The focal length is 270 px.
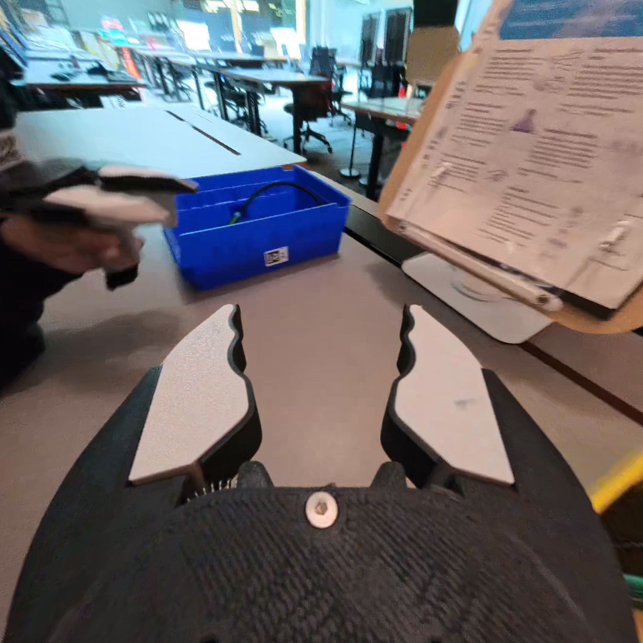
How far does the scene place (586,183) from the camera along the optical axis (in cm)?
27.1

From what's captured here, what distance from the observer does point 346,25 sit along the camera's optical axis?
4687 mm

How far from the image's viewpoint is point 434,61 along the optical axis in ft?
4.875

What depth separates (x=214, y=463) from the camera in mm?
64

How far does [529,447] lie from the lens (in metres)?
0.064

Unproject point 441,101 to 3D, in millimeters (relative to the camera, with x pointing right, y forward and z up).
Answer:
(160, 359, 292)

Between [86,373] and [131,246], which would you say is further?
[86,373]

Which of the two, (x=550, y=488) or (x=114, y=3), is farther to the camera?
(x=114, y=3)

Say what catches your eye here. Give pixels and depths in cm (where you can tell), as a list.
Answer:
- blue bin (257,240): 41.4 cm
- printed sheet (528,156): 30.0 cm
- black cable (281,184)
- grey worktop (313,313): 40.7 cm

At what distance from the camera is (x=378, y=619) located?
0.038 metres

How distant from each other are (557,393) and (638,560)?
160mm

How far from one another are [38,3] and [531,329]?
23.381ft

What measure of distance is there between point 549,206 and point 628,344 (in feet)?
0.884

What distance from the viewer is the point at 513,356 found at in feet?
1.194

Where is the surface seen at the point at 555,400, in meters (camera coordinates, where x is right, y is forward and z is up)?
(0.277, 0.319, -0.093)

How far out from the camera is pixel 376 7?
4.659 metres

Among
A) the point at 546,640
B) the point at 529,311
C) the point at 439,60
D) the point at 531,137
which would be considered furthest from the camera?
the point at 439,60

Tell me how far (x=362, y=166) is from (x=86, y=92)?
2.637 metres
